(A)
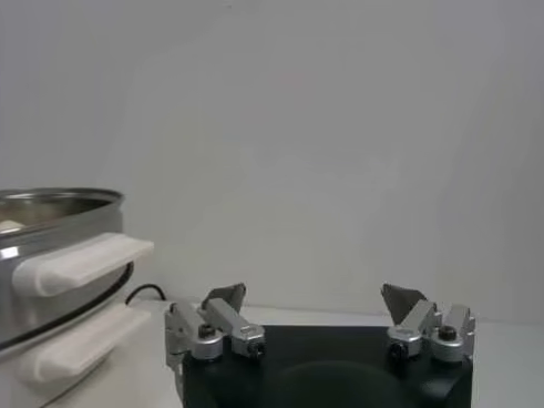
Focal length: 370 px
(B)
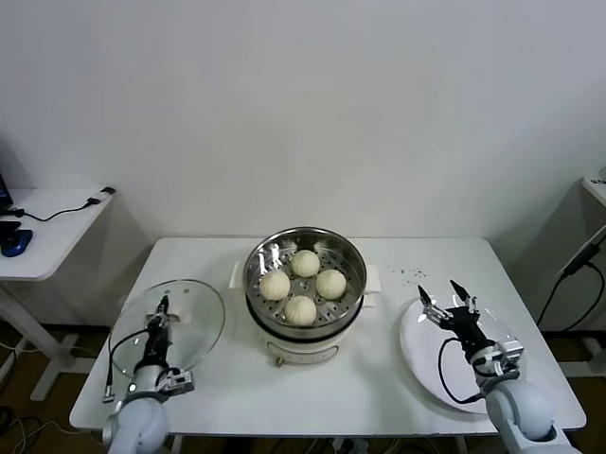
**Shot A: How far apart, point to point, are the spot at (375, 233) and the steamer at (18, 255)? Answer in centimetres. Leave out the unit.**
44.4

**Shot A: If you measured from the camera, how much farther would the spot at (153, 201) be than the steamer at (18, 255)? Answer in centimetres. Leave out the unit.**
39.7

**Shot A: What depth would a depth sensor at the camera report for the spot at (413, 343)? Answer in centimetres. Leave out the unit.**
14.3

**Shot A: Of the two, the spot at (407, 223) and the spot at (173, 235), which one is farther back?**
spot at (173, 235)

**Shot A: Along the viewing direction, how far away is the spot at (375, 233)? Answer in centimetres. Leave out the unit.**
55.2

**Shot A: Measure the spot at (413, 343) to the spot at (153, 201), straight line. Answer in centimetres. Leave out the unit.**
56.3

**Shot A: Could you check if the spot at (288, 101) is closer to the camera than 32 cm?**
no

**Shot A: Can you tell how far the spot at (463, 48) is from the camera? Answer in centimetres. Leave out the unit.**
47.8

